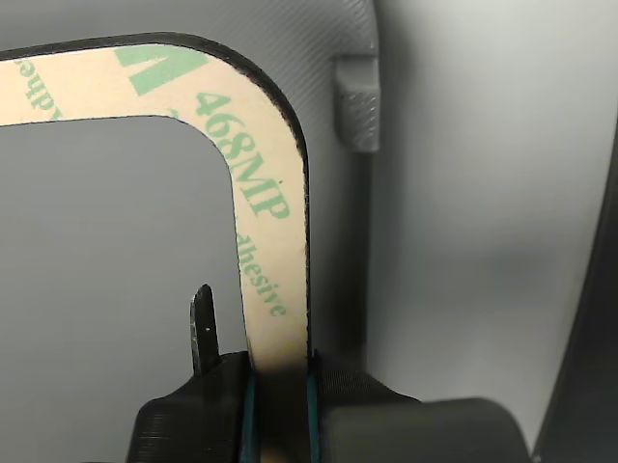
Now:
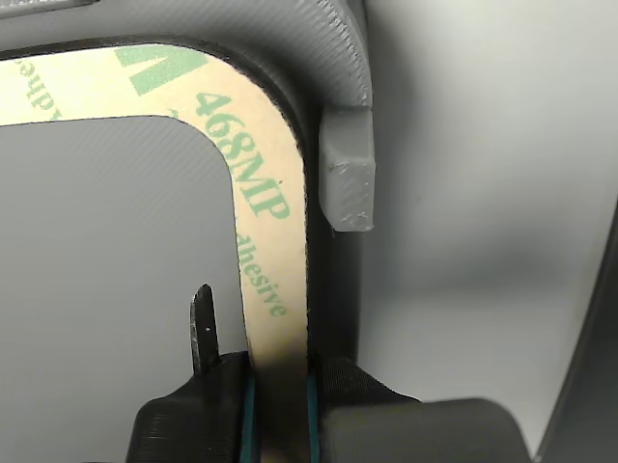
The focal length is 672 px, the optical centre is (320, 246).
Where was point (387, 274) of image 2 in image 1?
[389, 226]
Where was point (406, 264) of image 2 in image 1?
[406, 217]
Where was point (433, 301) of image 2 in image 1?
[431, 252]
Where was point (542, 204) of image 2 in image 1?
[529, 159]
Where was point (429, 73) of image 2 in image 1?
[424, 40]
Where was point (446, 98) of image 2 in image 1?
[440, 62]
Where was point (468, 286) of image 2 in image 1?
[464, 238]
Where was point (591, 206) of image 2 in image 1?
[575, 162]
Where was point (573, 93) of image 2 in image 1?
[554, 57]
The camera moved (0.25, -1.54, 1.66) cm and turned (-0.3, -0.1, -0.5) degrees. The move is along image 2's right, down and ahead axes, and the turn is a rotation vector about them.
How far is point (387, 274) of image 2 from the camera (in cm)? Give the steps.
In image 1: (389, 226)
Lens distortion: small
With the camera's turn undone = (389, 226) rotated by (0.3, 0.1, 0.5) degrees = (390, 223)
Shift in y = 223 − 274 = -51 px
Pixels from centre = 223 − 246 = -23 px
Depth = (focal length × move down − pixels from centre × move ahead) / shift = (672 × (-1.54) − (-23) × 1.66) / (-51) = (-1034.88 − (-38.18)) / (-51) = -996.7 / (-51) = 19.5 cm
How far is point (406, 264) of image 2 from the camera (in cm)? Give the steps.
In image 1: (406, 217)
Lens distortion: small
With the camera's turn undone = (406, 217) rotated by (0.3, 0.1, 0.5) degrees = (407, 214)
Shift in y = 214 − 264 = -50 px
Pixels from centre = 214 − 246 = -32 px
Depth = (focal length × move down − pixels from centre × move ahead) / shift = (672 × (-1.54) − (-32) × 1.66) / (-50) = (-1034.88 − (-53.12)) / (-50) = -981.76 / (-50) = 19.6 cm
